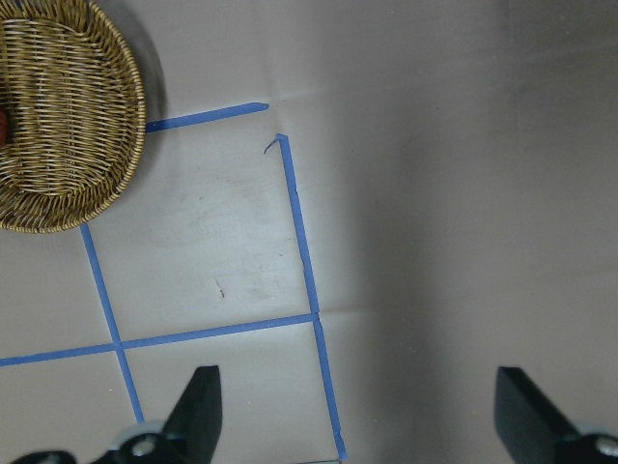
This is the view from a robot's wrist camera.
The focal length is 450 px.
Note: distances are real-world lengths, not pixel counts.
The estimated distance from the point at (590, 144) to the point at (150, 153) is 0.454 m.
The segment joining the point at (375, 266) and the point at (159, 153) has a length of 0.261 m.
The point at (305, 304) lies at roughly 0.504 m from the camera.
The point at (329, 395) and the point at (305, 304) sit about 0.118 m from each other.
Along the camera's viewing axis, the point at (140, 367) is 0.531 m out.
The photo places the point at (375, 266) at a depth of 0.491 m.
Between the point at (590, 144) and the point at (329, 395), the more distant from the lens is the point at (329, 395).
